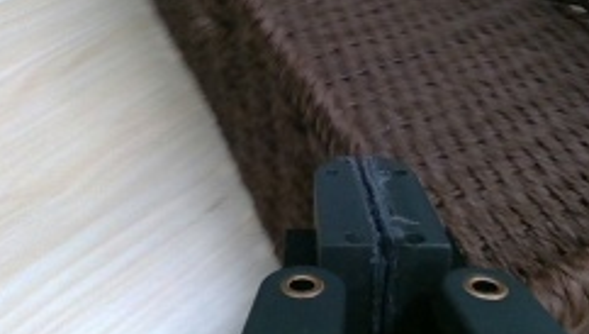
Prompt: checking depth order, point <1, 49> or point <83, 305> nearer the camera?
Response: Point <83, 305> is closest.

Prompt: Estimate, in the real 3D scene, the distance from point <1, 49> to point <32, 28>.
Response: 26 mm or so.

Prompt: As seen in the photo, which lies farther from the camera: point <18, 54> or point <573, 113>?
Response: I'd go with point <18, 54>.

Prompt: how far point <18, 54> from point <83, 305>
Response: I'd say 188 mm.

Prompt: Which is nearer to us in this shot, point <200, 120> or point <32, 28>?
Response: Pretty sure it's point <200, 120>.

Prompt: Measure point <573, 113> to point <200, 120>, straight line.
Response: They're about 202 mm apart.

